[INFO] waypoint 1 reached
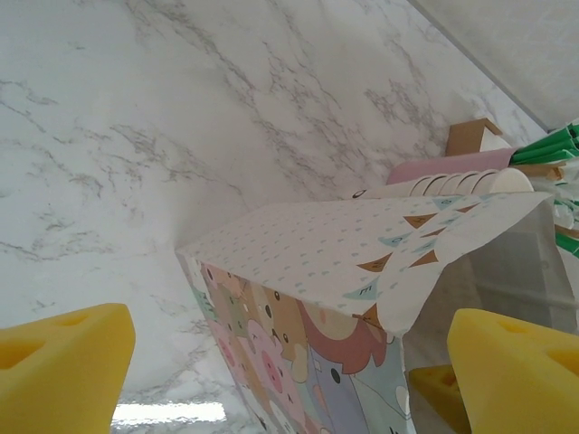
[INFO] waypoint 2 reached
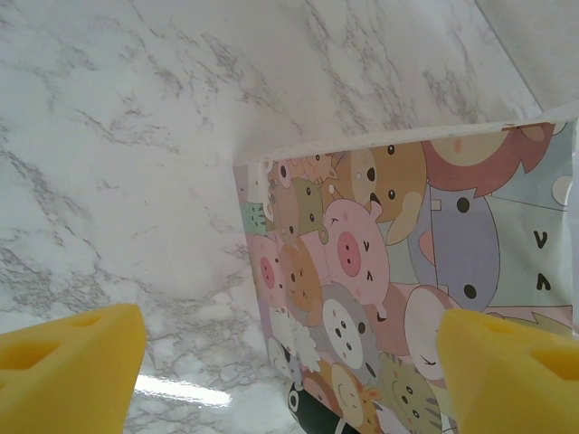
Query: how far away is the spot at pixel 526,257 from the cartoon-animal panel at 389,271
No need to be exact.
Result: 7 centimetres
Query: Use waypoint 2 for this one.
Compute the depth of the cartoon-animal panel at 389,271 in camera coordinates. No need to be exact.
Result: 19 centimetres
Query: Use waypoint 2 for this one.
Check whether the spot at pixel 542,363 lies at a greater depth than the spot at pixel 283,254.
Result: nope
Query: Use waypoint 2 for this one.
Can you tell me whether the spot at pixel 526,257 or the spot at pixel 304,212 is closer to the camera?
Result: the spot at pixel 526,257
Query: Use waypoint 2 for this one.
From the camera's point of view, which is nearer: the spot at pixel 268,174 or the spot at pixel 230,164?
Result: the spot at pixel 268,174
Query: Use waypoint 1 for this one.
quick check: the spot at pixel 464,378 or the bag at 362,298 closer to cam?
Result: the spot at pixel 464,378
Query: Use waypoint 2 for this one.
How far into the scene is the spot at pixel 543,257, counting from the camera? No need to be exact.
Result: 12 centimetres
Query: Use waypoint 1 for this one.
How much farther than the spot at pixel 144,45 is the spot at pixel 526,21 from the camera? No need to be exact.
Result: 22 centimetres
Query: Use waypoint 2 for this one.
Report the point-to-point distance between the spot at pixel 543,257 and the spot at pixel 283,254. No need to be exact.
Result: 19 centimetres
